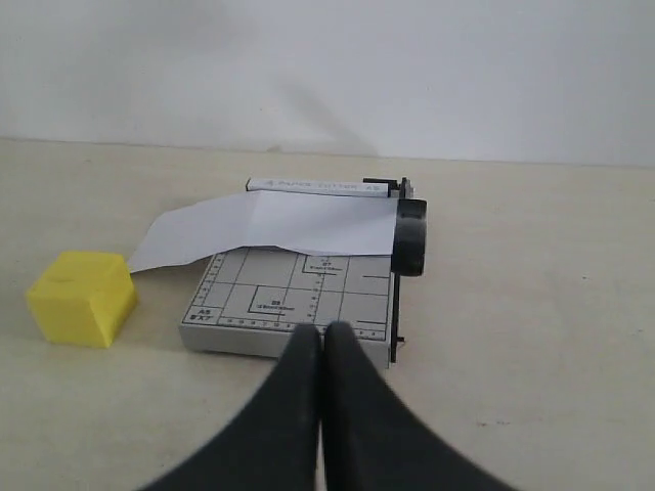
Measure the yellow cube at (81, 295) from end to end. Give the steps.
Physical size ≈ 8.4 cm
Edge pixels: (78, 343), (85, 252)
Apparent size = √((85 - 78)² + (343 - 252)²) = 91 px
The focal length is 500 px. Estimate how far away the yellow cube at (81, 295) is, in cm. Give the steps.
Depth = focal length × physical size / apparent size = 500 × 8.4 / 91 = 46.2 cm
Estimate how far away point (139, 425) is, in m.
0.403
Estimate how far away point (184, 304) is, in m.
0.505
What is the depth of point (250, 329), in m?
0.426
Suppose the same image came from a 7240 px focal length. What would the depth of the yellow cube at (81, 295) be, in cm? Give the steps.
Depth = focal length × physical size / apparent size = 7240 × 8.4 / 91 = 668.3 cm
